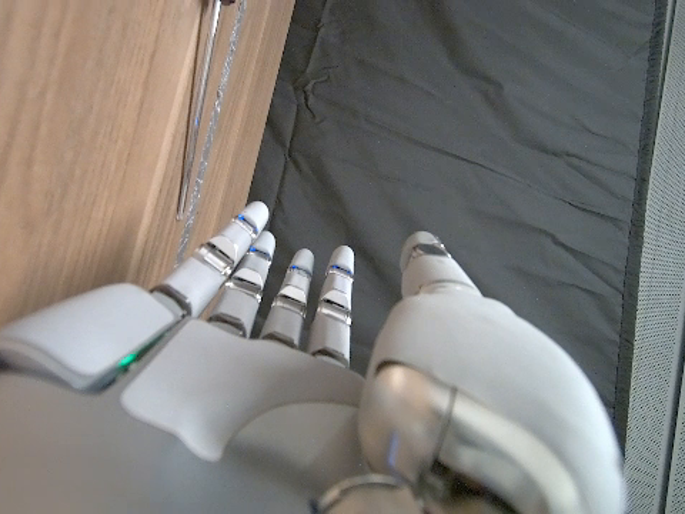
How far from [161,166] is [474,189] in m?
0.60

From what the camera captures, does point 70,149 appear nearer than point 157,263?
Yes

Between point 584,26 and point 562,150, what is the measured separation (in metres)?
0.27

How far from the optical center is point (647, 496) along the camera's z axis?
1224mm

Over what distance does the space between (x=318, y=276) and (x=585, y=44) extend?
765 millimetres

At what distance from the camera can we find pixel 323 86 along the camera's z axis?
60.4 cm

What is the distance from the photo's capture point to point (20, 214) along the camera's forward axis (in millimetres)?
103

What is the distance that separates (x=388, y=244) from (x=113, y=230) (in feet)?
1.60

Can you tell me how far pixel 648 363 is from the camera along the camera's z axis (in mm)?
1317

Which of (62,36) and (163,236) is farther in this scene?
(163,236)

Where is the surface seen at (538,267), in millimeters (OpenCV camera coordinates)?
(384, 21, 686)

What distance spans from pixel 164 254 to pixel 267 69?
348 millimetres

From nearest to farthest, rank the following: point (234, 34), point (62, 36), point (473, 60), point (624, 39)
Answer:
point (62, 36) → point (234, 34) → point (473, 60) → point (624, 39)

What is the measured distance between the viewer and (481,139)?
0.69 meters

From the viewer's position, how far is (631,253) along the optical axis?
2.460 feet

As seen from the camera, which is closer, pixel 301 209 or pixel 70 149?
pixel 70 149

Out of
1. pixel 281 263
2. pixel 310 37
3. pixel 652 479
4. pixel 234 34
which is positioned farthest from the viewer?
pixel 652 479

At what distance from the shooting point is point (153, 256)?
220 millimetres

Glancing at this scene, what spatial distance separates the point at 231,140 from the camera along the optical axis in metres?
0.36

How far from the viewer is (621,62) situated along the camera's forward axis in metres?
0.80

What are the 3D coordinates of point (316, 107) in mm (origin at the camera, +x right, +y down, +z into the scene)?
(-53, -255, 595)

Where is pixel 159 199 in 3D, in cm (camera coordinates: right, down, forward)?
(-13.0, -3.8, 21.0)

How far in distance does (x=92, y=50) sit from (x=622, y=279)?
92.6 cm
